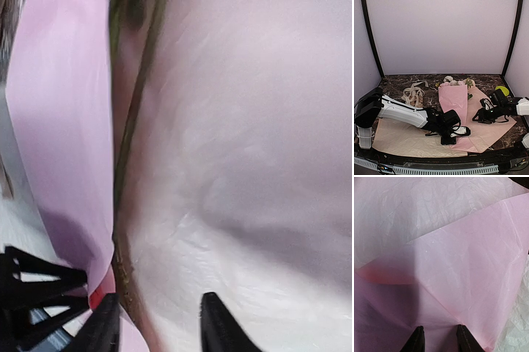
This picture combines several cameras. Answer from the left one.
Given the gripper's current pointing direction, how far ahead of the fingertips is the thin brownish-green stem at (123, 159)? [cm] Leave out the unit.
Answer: 8.5
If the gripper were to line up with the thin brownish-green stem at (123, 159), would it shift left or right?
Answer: left
